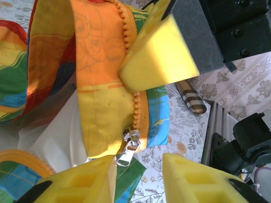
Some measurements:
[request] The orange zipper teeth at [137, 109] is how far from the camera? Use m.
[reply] 0.094 m
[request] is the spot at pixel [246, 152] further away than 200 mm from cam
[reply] Yes
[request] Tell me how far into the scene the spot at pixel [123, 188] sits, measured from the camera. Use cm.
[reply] 24.3 cm
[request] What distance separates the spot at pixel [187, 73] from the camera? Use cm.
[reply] 8.6 cm
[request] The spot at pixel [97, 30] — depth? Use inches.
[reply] 3.1 in
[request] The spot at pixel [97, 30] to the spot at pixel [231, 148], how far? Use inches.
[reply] 16.2 in
